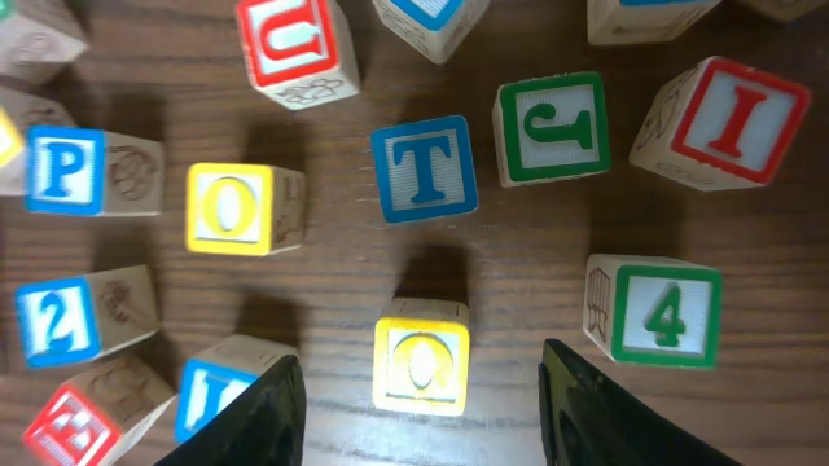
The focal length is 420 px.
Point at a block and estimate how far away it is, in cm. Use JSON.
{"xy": [727, 114], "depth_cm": 12.0}
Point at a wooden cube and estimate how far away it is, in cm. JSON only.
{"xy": [421, 330], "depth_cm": 13.3}
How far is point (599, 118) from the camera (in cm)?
12.4
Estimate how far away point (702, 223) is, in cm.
15.0
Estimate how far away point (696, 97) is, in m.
0.120
